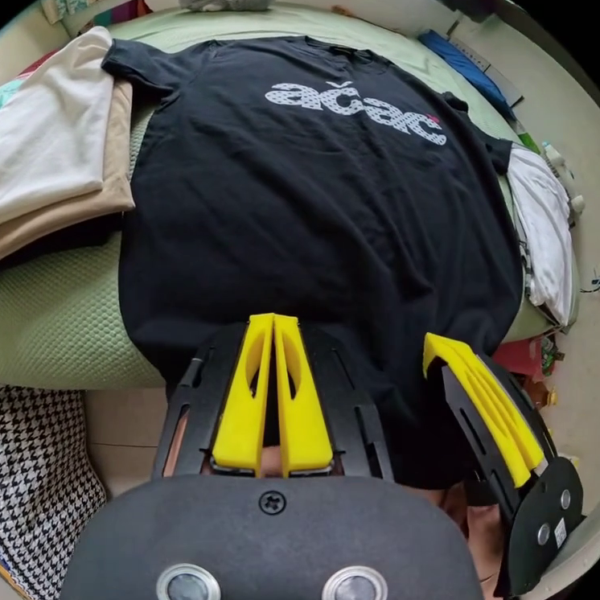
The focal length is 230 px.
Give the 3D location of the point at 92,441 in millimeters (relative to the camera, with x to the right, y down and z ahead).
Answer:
(-685, 448, 436)

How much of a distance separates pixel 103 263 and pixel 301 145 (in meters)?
0.263

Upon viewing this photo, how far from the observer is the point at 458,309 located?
244 millimetres

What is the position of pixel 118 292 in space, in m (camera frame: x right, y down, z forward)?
(-0.181, -0.014, 0.182)

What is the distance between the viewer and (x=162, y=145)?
20.7 cm

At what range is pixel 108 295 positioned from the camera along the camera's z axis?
179 mm

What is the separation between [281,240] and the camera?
0.701ft

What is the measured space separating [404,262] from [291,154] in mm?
177

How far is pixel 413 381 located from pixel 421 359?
0.025m

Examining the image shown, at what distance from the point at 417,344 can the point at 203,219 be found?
250 millimetres

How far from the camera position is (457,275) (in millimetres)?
251

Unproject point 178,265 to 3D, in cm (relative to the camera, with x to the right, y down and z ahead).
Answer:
(-11.3, -3.6, 19.3)

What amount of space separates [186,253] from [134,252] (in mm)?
58

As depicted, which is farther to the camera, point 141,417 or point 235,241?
point 141,417

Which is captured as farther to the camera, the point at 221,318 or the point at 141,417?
the point at 141,417

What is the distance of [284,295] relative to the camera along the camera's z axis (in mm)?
208

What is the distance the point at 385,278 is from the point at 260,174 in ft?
0.552

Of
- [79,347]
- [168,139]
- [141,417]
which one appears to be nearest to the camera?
[79,347]

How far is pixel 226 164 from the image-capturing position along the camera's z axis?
0.218 m

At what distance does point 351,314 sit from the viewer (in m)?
0.217

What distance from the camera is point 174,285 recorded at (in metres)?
0.190

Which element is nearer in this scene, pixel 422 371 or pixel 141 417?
pixel 422 371

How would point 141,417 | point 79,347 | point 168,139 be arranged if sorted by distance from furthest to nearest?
1. point 141,417
2. point 168,139
3. point 79,347
